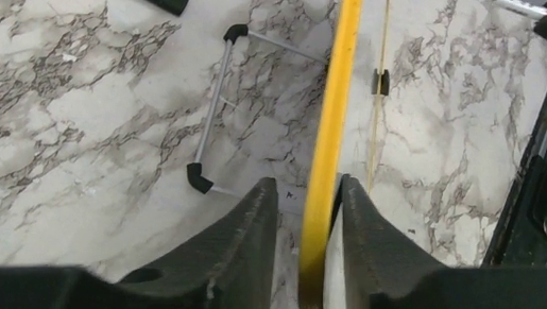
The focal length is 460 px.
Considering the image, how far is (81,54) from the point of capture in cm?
34.6

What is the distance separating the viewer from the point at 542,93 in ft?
2.112

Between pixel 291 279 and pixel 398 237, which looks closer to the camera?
pixel 398 237

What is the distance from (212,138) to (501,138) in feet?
1.269

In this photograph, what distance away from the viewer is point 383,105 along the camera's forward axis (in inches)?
18.72

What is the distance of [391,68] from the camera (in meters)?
0.501

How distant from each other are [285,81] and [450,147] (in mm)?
216

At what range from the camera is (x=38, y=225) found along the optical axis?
0.990ft

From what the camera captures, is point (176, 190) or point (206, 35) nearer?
point (176, 190)

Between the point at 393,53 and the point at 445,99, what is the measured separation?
0.087 m

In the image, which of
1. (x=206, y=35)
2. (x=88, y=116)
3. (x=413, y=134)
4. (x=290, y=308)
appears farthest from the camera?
(x=413, y=134)

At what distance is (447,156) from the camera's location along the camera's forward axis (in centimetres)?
49.8

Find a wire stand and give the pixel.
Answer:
[214,108]

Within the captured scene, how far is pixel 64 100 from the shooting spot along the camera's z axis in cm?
33.1

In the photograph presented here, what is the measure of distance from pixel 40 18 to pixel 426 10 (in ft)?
1.432

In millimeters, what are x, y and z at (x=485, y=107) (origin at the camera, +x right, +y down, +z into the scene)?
(274, -60, 563)

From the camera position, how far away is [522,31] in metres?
0.678

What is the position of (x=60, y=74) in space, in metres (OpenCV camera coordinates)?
(-0.147, -0.056, 0.335)
